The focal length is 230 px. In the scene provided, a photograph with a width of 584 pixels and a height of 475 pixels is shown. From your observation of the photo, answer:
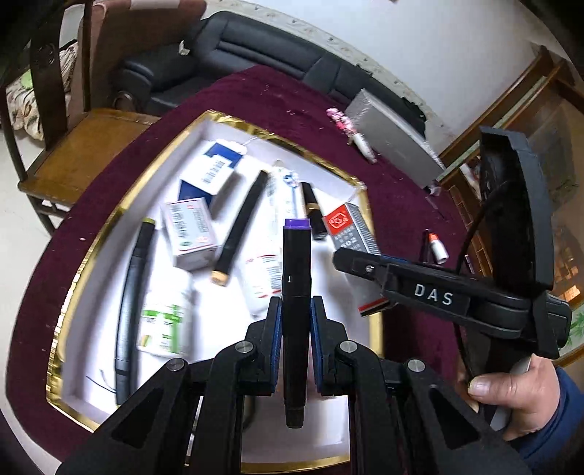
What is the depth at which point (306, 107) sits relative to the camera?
0.453m

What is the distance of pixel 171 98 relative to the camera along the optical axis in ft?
2.598

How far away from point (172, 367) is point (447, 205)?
875 millimetres

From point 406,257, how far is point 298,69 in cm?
136.2

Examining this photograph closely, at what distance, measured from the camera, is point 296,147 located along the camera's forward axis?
0.865 ft

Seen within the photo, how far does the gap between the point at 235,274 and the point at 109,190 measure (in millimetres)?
147

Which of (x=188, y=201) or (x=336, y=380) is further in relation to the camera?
(x=188, y=201)

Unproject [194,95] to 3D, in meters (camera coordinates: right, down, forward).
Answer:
(-0.164, -0.253, 0.283)

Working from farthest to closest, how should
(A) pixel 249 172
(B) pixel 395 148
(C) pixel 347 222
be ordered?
(B) pixel 395 148
(A) pixel 249 172
(C) pixel 347 222

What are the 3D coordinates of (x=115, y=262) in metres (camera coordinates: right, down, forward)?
(-0.128, 0.011, 0.125)

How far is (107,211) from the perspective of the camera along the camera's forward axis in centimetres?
14.3

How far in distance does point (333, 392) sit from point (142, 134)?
30.0 cm

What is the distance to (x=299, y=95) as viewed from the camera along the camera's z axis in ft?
1.580

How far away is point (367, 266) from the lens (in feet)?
0.479

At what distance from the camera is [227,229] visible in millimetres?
201

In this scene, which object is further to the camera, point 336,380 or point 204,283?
point 204,283

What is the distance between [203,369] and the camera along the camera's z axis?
69mm

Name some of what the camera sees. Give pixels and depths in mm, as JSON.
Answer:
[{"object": "gold-rimmed tray", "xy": [204, 120], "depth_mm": 220}]
